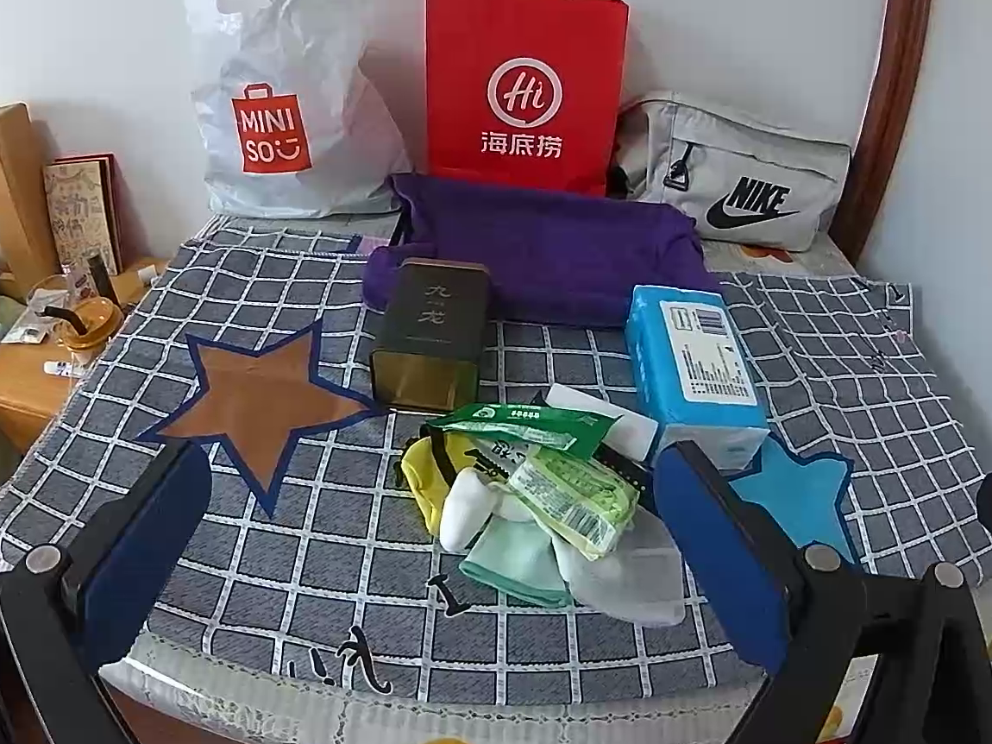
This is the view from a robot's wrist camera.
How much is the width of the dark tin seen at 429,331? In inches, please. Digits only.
3.1

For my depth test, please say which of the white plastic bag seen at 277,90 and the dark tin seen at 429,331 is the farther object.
white plastic bag

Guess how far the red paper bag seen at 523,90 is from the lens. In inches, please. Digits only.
22.4

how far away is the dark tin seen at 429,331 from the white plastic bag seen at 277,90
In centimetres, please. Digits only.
30.6

